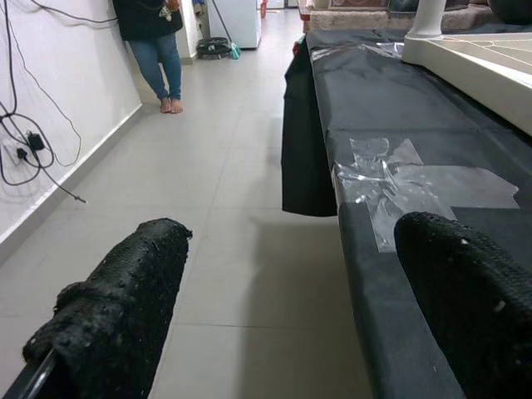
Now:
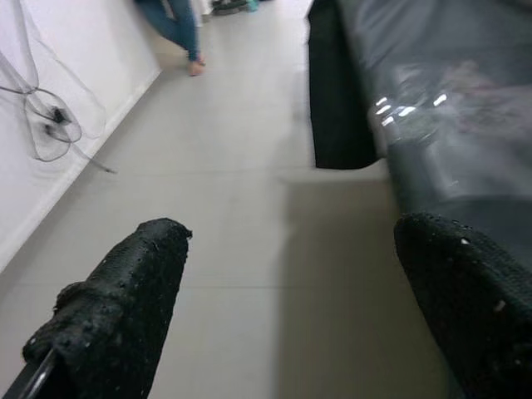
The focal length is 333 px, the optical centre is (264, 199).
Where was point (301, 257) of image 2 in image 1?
[267, 296]
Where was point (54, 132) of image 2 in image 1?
[25, 156]
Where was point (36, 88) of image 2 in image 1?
[13, 113]
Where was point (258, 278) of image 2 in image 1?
[224, 315]
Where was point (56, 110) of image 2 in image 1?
[30, 135]
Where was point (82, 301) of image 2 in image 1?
on the gripper
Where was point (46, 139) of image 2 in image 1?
[15, 162]
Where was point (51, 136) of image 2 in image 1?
[21, 160]
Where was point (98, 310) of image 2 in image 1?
on the gripper
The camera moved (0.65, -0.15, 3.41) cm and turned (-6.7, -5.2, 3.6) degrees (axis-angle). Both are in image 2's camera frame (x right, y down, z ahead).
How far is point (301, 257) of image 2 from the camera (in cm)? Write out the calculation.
Match in image 1: (267, 296)
Lens distortion: small
With the camera's turn undone = (267, 296) rotated by (6.7, 5.2, -3.6) degrees = (302, 254)
Parallax in y = 254 − 257 = -3 px, too small to triangulate
Depth by eye ≈ 88.2 cm
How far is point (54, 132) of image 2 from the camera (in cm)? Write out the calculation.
Match in image 1: (25, 156)
Lens distortion: small
With the camera's turn undone = (25, 156) rotated by (6.7, 5.2, -3.6) degrees = (61, 133)
Parallax in x = 61 − 54 = 7 px, too small to triangulate
Depth by eye ≈ 114.9 cm
